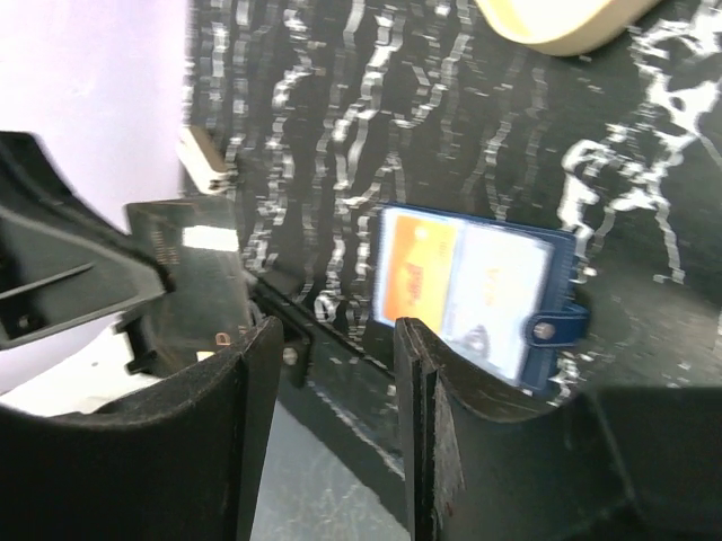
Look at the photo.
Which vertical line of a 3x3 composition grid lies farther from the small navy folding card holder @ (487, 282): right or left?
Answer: left
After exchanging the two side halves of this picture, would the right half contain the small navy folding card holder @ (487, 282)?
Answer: no
